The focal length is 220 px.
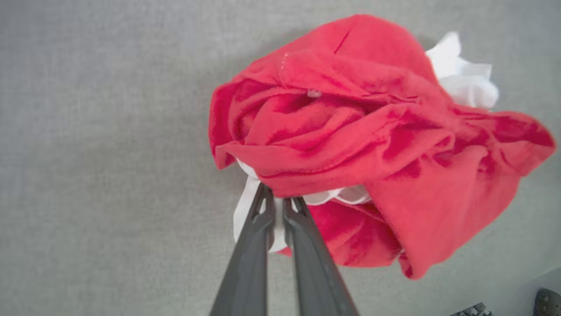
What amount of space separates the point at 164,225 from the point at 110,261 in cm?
4.9

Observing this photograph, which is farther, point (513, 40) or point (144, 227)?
point (513, 40)

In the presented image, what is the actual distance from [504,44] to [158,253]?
450 millimetres

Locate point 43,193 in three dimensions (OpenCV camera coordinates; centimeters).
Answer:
(-18.7, 3.3, 16.0)

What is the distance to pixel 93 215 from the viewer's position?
16.5 cm

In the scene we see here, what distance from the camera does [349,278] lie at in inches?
7.96

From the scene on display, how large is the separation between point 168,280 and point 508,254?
370 millimetres

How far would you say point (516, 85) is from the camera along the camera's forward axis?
0.247 meters

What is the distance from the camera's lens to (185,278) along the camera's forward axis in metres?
0.178

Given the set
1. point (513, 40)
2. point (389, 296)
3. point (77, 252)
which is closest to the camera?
point (77, 252)

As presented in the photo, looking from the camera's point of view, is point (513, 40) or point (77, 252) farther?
point (513, 40)

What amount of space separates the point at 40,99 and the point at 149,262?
0.487ft

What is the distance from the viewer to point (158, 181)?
0.175 m

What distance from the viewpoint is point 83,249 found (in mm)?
161

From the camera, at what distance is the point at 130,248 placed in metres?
0.169

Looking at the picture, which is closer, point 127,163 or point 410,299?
point 127,163

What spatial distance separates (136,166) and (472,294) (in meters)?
0.372

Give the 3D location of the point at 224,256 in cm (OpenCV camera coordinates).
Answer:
(-4.7, 9.0, 18.3)

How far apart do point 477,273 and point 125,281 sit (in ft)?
1.171

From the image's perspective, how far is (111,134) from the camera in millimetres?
153

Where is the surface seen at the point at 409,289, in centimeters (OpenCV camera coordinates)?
(13.4, 14.2, 21.5)

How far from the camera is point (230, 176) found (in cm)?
18.4

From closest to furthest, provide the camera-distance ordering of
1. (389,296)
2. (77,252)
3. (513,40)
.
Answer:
(77,252), (389,296), (513,40)
